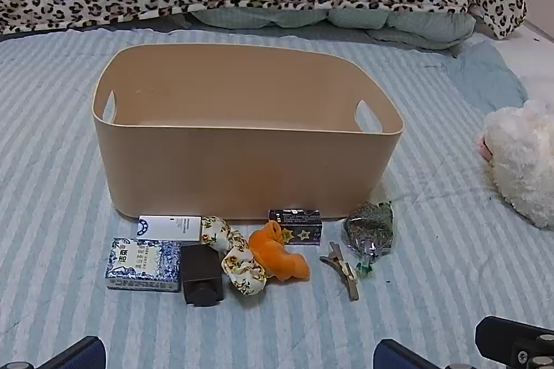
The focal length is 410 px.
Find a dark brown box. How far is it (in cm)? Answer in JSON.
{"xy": [202, 276], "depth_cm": 32.4}
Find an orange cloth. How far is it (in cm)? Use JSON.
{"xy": [278, 258], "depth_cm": 34.1}
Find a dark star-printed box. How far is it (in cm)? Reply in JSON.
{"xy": [294, 227], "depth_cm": 37.8}
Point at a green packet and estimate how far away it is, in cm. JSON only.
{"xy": [371, 232], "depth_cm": 38.7}
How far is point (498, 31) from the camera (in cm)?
76.7
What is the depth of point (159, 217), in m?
0.385
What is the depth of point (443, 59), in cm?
79.4
